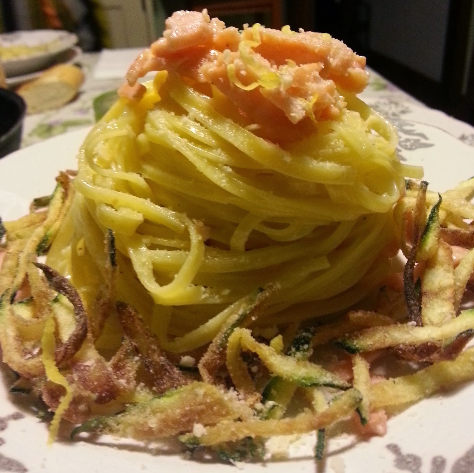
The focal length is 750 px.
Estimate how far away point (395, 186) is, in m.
0.20
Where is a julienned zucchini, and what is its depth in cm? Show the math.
Location: (279, 424)
Opposite edges: (182, 441), (357, 405)
Size in the image = sqrt((357 - 182)**2 + (441 - 405)**2) = 179 px
Physical size ~ 4.0 cm
Depth = focal length * physical size / size in the image = 750 * 4.0 / 179 = 16.8 cm
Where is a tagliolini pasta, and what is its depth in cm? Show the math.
Location: (229, 247)
Opposite edges: (16, 369), (395, 151)
Size in the image = sqrt((395 - 16)**2 + (369 - 151)**2) = 437 px
Physical size ~ 11.5 cm
Depth = focal length * physical size / size in the image = 750 * 11.5 / 437 = 19.7 cm
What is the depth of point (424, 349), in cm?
18.3
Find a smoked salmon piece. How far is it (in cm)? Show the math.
Location: (255, 67)
Opposite edges: (145, 49), (365, 85)
Size in the image = sqrt((365 - 145)**2 + (85 - 49)**2) = 223 px
Physical size ~ 5.8 cm
Depth = focal length * physical size / size in the image = 750 * 5.8 / 223 = 19.5 cm
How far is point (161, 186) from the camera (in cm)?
20.3
